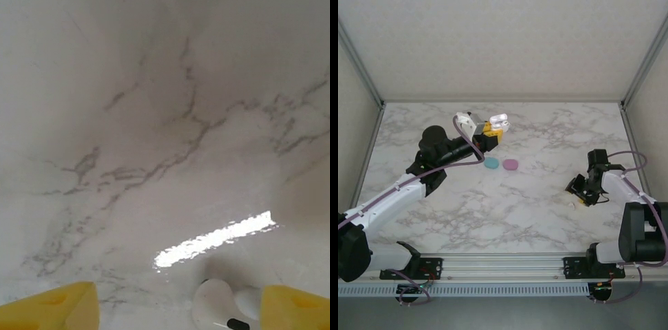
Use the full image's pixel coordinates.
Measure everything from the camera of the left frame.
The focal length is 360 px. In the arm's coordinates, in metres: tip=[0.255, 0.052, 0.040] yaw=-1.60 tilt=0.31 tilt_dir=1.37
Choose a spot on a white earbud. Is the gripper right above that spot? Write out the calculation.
White earbud: at (225, 308)
Going straight down, the gripper lands at: (208, 234)
Offset right in the image ≈ 0.009 m
Offset up in the image ≈ -0.021 m
Image right, in the arm's axes = (cos(yaw), sin(yaw)) = (cos(-1.60), sin(-1.60)) = (-0.029, -1.000)
Image up, in the arm's axes = (-sin(yaw), cos(yaw)) = (1.000, -0.029)
Move = offset right · image right + offset up · image up = 0.009 · (-0.029, -1.000) + (-0.021) · (1.000, -0.029) = (-0.021, -0.008) m
Goal = tip + move = (0.255, 0.052) + (-0.021, -0.008) = (0.234, 0.044) m
Distance to move = √((-0.021)² + (-0.008)²) = 0.022 m
Lined up (within 0.02 m)? 0.022 ≥ 0.02, so no
